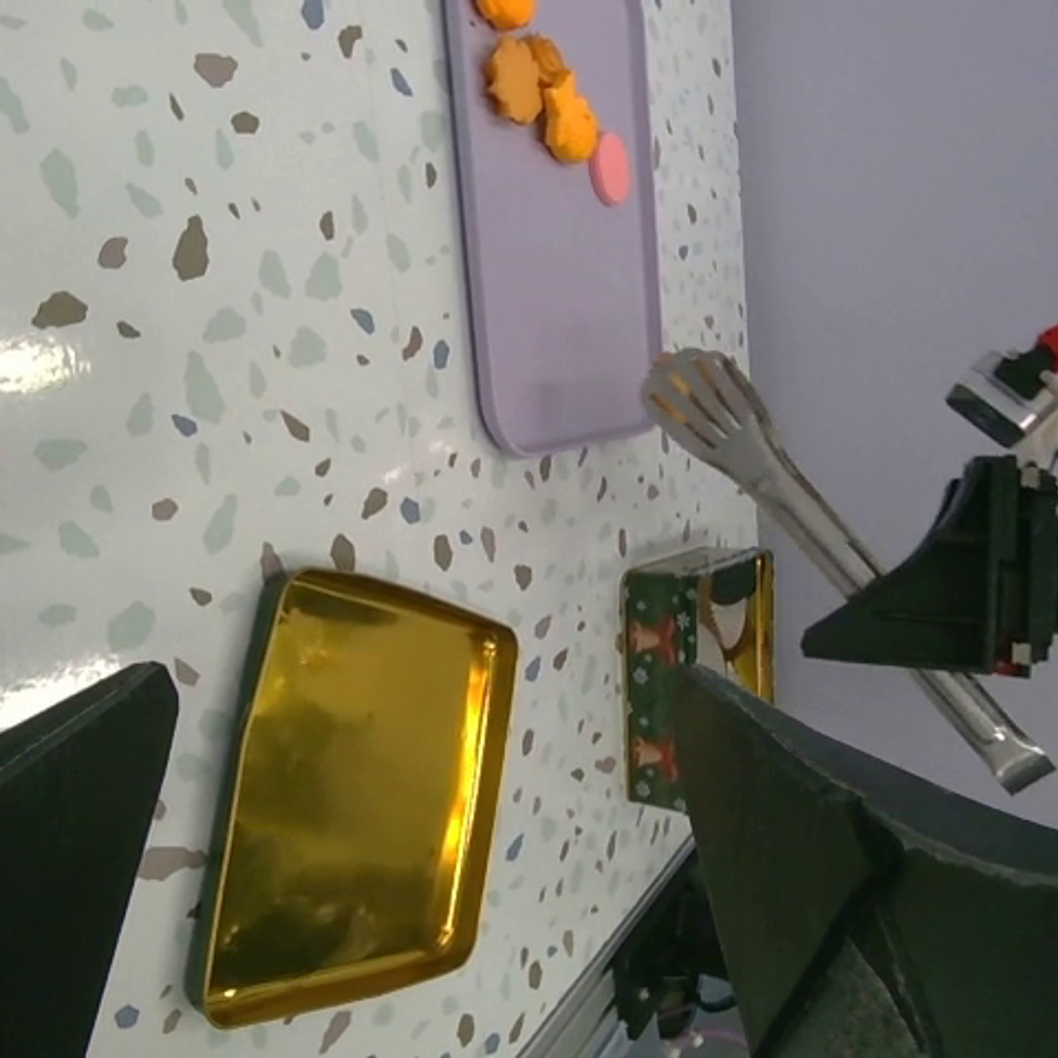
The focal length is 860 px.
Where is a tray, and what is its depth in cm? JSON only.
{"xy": [355, 821], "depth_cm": 38.6}
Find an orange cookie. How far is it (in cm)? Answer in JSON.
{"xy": [512, 76], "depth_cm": 44.8}
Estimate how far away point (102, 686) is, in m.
0.125
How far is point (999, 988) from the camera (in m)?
0.060
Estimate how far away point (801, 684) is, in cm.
88.5
